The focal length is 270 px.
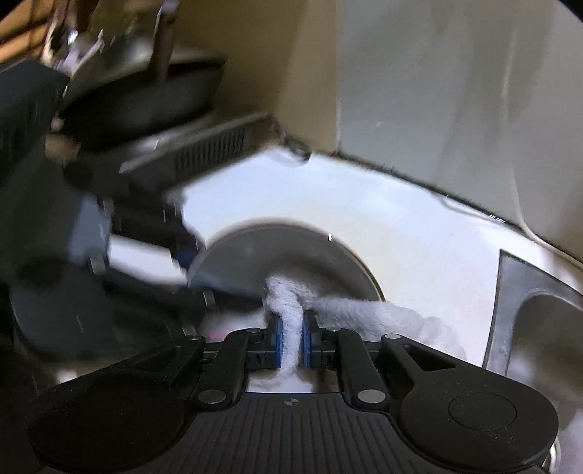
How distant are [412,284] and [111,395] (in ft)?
0.830

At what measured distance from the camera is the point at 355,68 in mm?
340

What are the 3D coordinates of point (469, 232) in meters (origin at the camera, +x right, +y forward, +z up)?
(0.242, 0.297, 0.024)

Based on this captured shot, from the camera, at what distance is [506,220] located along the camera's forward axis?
0.306 m

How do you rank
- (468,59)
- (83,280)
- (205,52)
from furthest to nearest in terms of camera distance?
(205,52)
(468,59)
(83,280)

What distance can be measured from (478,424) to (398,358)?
3.6 centimetres

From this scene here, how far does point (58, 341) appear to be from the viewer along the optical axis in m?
0.072

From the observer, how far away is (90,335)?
0.082 m

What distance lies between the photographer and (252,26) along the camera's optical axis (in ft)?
1.259

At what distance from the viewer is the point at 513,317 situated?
197 mm

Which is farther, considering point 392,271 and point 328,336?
point 392,271

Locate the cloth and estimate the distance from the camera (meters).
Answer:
(292, 325), 0.124 meters

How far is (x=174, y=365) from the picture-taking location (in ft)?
0.225

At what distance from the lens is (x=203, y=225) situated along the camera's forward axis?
0.324m

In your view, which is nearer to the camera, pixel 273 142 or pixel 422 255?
pixel 422 255

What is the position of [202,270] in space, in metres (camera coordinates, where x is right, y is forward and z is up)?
(-0.045, 0.146, -0.011)

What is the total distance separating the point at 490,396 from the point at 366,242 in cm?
25.3
